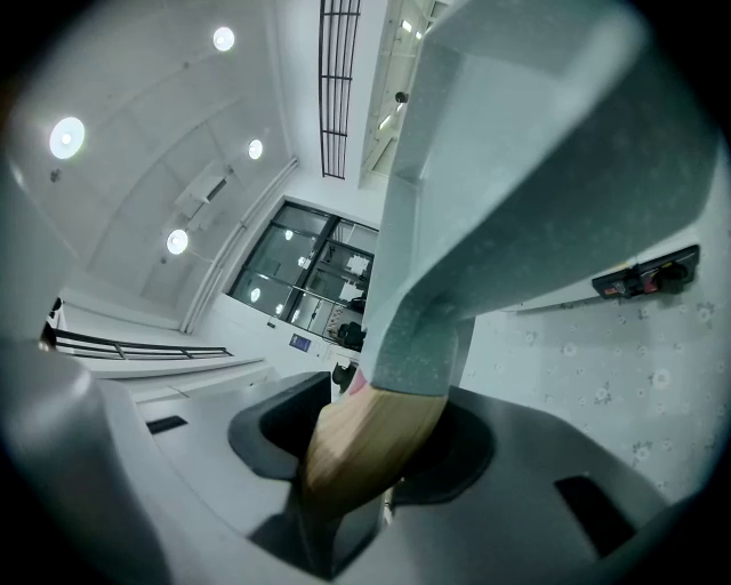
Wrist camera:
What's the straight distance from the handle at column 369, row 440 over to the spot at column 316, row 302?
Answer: distance from the handle at column 369, row 440 to the spot at column 316, row 302 is roughly 434 cm
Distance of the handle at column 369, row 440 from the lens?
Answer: The handle at column 369, row 440 lies at roughly 6 cm from the camera.
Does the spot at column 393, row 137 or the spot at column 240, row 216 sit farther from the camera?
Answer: Between the spot at column 393, row 137 and the spot at column 240, row 216, the more distant from the lens is the spot at column 393, row 137.
